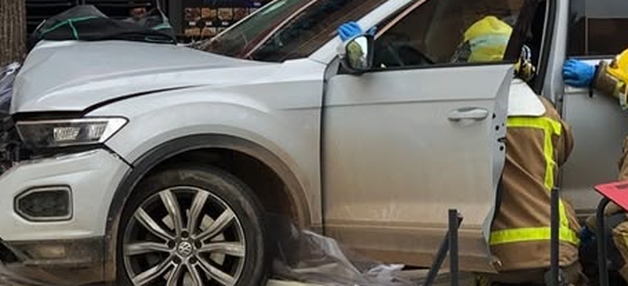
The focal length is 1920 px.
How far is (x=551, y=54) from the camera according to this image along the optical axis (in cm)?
941

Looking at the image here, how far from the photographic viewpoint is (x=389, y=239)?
29.6ft

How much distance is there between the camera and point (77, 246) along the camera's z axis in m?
8.77

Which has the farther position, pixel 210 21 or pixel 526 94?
pixel 210 21

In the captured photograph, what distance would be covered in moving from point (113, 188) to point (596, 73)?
2398 mm

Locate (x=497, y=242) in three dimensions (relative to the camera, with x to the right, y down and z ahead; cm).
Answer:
(85, 46, 886)

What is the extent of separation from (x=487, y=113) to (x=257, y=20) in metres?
1.68

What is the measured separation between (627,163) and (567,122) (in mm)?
478

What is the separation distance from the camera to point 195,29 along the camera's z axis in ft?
48.2

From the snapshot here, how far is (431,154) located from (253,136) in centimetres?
83

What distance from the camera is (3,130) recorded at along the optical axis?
30.4 feet

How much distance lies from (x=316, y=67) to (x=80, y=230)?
1339 millimetres

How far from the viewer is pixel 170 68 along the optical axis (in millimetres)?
9119

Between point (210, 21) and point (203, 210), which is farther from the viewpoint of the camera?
point (210, 21)

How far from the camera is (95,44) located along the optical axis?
9.71 m

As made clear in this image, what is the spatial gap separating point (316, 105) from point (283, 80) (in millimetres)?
193

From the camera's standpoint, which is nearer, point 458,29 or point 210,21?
point 458,29

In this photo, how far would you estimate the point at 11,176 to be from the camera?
8.78 meters

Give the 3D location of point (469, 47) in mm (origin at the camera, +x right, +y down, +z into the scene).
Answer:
(757, -464, 9327)

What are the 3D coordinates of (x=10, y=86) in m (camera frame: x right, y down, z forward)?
(-1.48, -0.27, 9.52)

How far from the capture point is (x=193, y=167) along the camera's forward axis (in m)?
9.01
